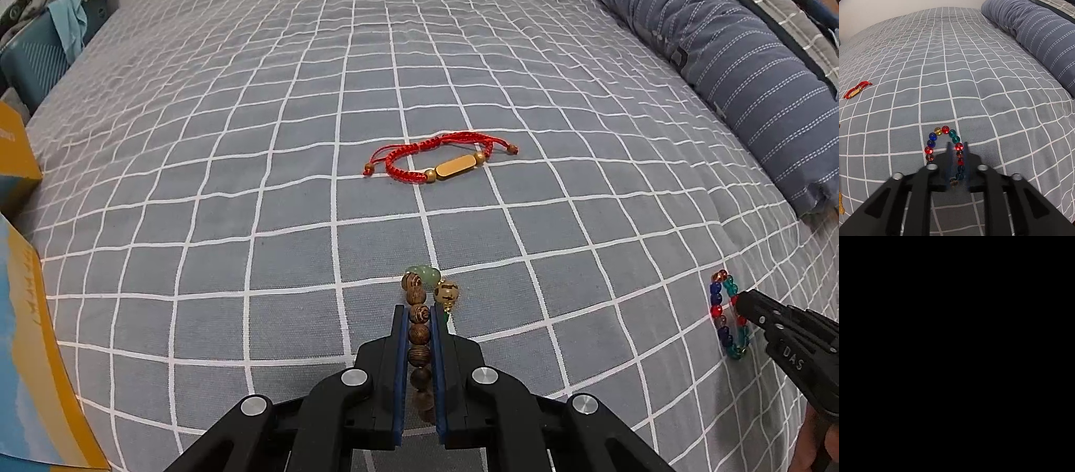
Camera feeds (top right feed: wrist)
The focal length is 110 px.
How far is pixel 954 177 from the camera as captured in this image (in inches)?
4.73

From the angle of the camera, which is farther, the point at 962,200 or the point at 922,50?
the point at 922,50

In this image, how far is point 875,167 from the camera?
0.114 metres

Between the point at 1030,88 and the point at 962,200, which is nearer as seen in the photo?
the point at 962,200

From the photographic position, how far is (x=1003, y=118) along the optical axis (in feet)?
0.514

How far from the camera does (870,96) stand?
0.173 m

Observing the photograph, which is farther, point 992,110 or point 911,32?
point 911,32

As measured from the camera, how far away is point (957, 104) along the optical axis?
16.7 centimetres

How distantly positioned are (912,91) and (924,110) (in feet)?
0.163

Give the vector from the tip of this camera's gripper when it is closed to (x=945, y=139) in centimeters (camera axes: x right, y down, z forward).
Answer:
(-1.7, -1.0, 1.2)

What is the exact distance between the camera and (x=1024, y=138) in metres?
0.141

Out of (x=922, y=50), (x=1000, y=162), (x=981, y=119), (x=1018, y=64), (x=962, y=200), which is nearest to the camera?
(x=962, y=200)

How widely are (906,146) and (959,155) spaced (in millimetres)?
70

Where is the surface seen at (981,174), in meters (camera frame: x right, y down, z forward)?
(0.017, 0.040, 0.070)

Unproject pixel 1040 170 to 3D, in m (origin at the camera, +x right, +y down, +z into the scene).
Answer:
(0.124, 0.078, 0.117)

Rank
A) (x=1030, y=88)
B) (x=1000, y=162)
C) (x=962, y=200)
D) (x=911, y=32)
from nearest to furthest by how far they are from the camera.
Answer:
(x=962, y=200) → (x=1000, y=162) → (x=1030, y=88) → (x=911, y=32)

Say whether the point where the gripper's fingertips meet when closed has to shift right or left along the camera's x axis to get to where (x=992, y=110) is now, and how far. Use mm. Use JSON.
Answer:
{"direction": "right", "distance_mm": 51}

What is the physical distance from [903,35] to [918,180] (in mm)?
590

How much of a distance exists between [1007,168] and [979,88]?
0.137m

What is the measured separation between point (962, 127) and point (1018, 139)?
8.2cm

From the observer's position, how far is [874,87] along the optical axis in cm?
18.7

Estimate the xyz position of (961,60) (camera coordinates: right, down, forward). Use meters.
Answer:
(0.011, -0.134, 0.235)

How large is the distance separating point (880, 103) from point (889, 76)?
3.21 inches

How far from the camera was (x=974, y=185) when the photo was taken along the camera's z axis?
0.062 m

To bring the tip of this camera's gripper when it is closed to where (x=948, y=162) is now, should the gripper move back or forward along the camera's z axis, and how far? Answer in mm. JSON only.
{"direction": "back", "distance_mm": 46}

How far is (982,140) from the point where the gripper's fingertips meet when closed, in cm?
3.4

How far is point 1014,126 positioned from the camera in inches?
5.90
